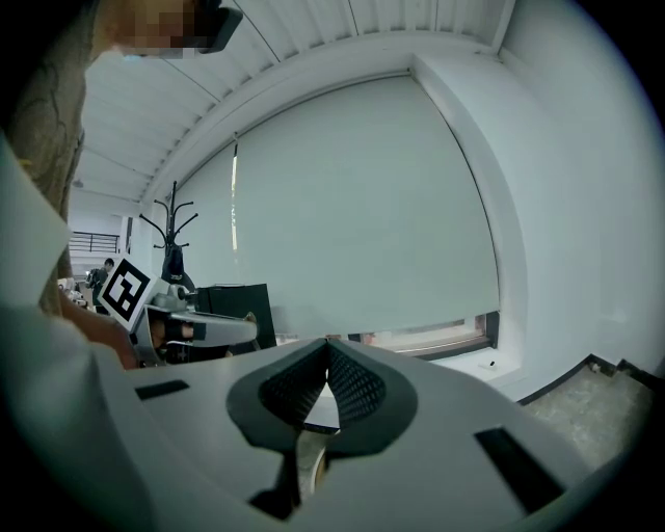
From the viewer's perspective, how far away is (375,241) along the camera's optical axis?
0.787m

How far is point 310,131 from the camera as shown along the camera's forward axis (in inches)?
35.99

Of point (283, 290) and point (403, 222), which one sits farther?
point (283, 290)

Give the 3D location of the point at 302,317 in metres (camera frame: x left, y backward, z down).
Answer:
(0.177, -0.906, 0.328)

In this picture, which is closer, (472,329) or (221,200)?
(472,329)

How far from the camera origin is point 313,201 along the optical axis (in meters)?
0.894

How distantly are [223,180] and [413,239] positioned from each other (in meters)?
1.581

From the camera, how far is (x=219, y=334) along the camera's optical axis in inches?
5.87

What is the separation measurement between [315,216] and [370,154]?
1.603 feet

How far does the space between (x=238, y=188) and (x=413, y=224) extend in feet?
4.224

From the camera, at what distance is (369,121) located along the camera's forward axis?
0.793 meters

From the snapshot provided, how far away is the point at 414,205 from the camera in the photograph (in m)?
0.729

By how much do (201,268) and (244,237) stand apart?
674 mm

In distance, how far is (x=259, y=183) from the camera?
1.030 meters

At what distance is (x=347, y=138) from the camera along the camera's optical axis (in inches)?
32.85

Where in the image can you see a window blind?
(353, 207)

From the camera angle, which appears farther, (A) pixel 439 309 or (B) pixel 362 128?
(B) pixel 362 128

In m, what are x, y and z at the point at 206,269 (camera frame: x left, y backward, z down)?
(1.146, -1.211, 0.064)
